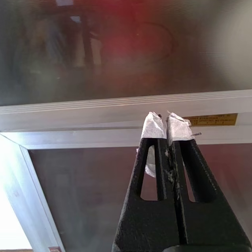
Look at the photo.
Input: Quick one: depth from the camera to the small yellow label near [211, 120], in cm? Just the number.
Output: 35.6
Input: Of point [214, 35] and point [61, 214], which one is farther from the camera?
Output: point [61, 214]
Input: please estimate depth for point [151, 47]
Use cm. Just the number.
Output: 31.6
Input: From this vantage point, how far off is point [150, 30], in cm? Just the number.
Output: 30.5
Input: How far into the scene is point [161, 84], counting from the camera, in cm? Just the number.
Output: 34.4
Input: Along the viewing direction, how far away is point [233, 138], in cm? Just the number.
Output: 37.0
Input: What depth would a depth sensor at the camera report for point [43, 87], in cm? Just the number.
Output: 34.9
